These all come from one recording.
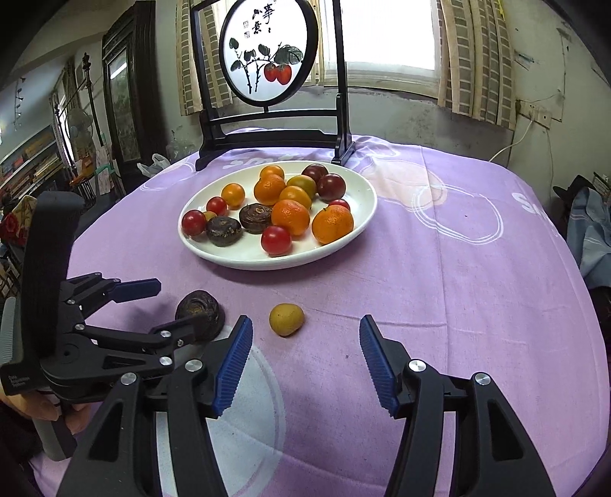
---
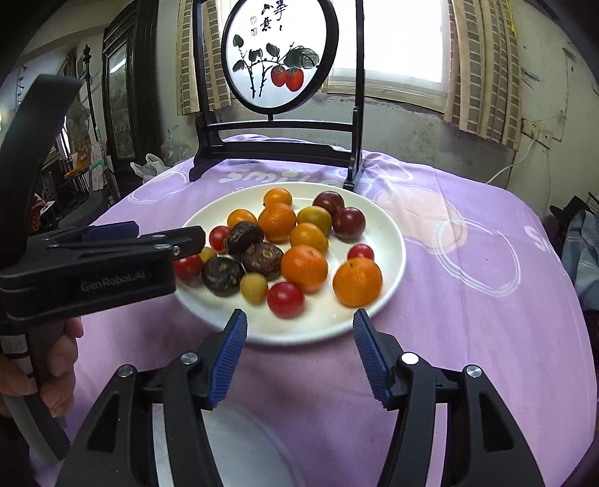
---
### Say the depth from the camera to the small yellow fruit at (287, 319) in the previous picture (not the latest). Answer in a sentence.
The small yellow fruit at (287, 319) in the previous picture (not the latest) has a depth from the camera of 176 mm.

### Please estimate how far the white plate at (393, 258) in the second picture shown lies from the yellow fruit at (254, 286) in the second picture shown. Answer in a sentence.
Between the white plate at (393, 258) in the second picture shown and the yellow fruit at (254, 286) in the second picture shown, the distance is 138 mm.

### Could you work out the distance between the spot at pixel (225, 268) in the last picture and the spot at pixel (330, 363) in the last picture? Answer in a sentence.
The vector from the spot at pixel (225, 268) in the last picture to the spot at pixel (330, 363) in the last picture has a length of 128 mm.

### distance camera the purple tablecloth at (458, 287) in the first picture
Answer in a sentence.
The purple tablecloth at (458, 287) in the first picture has a depth from the camera of 199 mm.

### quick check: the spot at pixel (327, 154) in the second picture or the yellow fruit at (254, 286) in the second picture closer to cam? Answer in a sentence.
Of the yellow fruit at (254, 286) in the second picture and the spot at pixel (327, 154) in the second picture, the one nearer the lens is the yellow fruit at (254, 286) in the second picture.

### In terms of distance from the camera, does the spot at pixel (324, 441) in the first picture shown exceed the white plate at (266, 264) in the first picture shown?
No

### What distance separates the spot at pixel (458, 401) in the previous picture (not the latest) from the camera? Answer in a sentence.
The scene depth at the spot at pixel (458, 401) in the previous picture (not the latest) is 61 mm.

